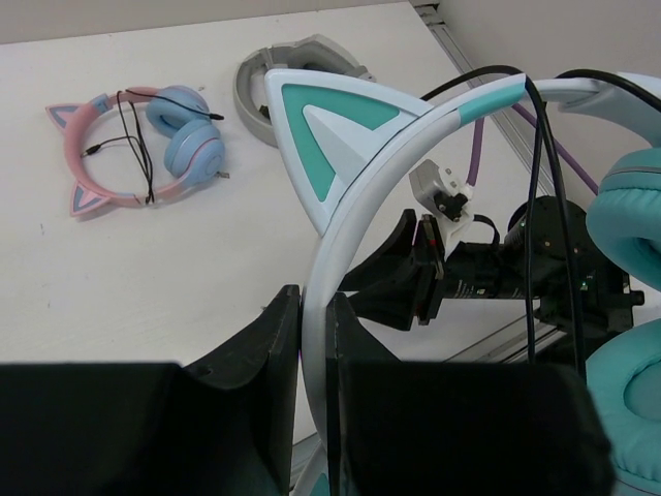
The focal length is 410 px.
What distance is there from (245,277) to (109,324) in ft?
0.57

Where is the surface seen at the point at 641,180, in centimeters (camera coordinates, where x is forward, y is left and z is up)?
(14.0, -10.9, 2.5)

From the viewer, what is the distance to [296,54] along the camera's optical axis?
654 millimetres

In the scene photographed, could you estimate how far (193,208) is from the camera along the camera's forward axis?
0.57 m

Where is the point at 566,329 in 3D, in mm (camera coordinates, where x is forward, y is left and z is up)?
(390, -229, -75)

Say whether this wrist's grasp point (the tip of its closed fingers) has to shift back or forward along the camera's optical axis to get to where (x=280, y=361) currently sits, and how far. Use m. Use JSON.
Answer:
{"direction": "back", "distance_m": 0.057}

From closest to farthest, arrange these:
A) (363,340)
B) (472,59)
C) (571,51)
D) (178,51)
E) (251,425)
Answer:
(251,425), (363,340), (178,51), (571,51), (472,59)

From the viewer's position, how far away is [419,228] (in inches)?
15.09

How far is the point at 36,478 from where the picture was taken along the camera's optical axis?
3.0 centimetres

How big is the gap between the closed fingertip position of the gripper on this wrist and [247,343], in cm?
5.8

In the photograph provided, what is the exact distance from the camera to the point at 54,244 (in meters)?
0.51

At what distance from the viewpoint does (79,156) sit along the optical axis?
0.54 meters

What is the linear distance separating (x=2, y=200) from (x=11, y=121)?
0.414ft

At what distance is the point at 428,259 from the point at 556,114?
0.62 meters

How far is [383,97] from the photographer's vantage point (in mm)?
122

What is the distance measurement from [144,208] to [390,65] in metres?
0.54

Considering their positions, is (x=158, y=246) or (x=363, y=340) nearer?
(x=363, y=340)

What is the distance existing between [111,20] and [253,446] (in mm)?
778

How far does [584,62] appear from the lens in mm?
712

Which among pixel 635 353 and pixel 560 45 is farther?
pixel 560 45

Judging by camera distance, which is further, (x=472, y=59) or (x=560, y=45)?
(x=472, y=59)

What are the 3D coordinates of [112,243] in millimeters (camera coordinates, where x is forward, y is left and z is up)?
(526, 285, 11)

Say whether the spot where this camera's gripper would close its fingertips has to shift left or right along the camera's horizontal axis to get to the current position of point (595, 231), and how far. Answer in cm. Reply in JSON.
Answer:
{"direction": "right", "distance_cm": 11.4}

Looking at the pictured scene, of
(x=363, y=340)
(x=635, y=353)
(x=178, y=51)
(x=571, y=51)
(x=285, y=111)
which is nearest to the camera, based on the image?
(x=363, y=340)

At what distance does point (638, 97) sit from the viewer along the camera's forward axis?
0.13m

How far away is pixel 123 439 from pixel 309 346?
0.316 feet

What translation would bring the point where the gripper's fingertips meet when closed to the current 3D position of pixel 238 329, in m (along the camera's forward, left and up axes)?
(0.374, 0.113, -0.083)
